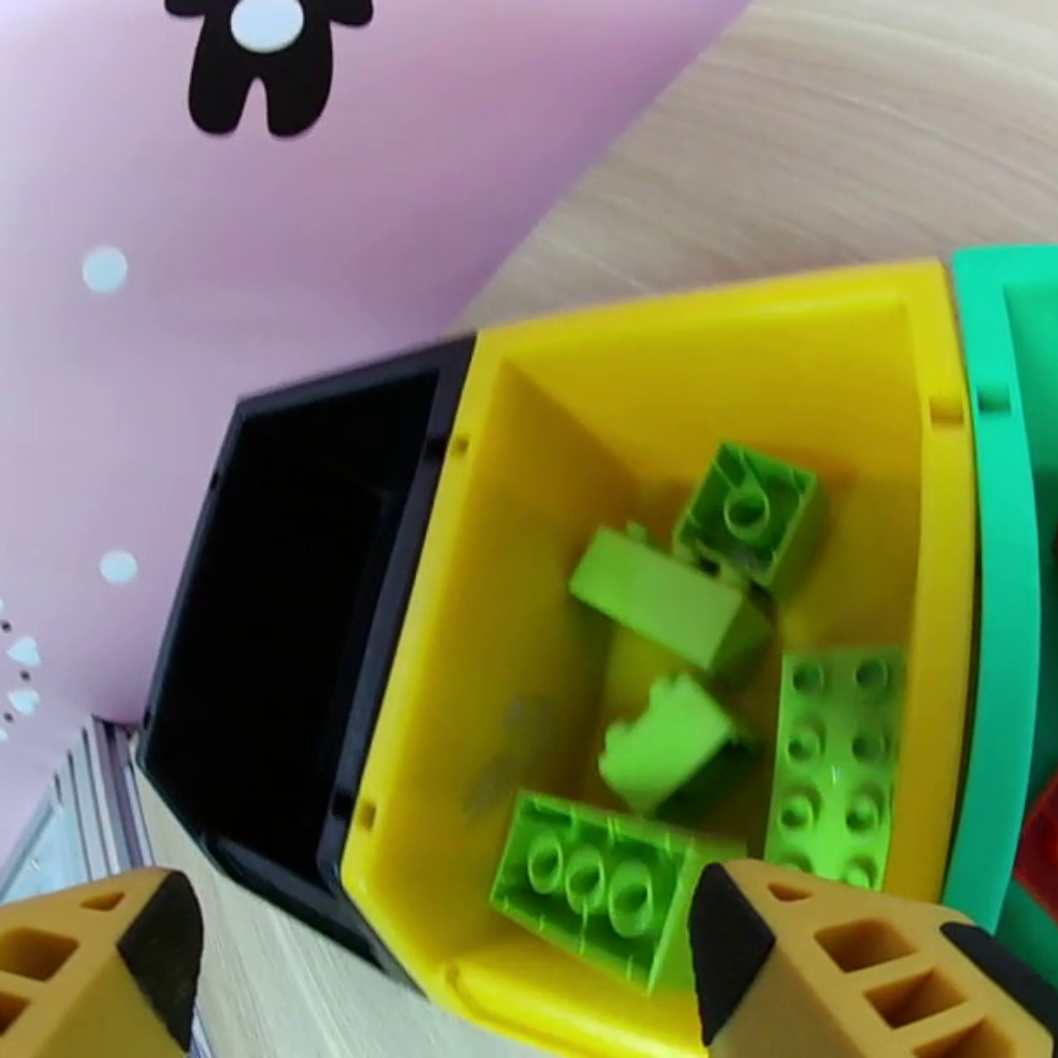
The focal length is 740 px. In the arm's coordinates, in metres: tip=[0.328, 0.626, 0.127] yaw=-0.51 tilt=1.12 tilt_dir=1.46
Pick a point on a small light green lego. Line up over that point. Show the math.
Small light green lego: at (594, 879)
Where the gripper would land: (653, 900)
Error right in the picture ≈ -0.018 m
Error up in the picture ≈ 0.006 m
Picture right, in the arm's axes = (cos(yaw), sin(yaw)) = (cos(-0.51), sin(-0.51)) = (0.873, -0.488)
Picture up, in the arm's axes = (-sin(yaw), cos(yaw)) = (0.488, 0.873)
Move = error right × picture right + error up × picture up = -0.018 × (0.873, -0.488) + 0.006 × (0.488, 0.873) = (-0.013, 0.014) m
Goal = tip + move = (0.328, 0.626) + (-0.013, 0.014) = (0.315, 0.640) m
Distance to move = √((-0.013)² + 0.014²) = 0.019 m
Lined up before the move (within 0.02 m)? 0.019 < 0.02, so yes
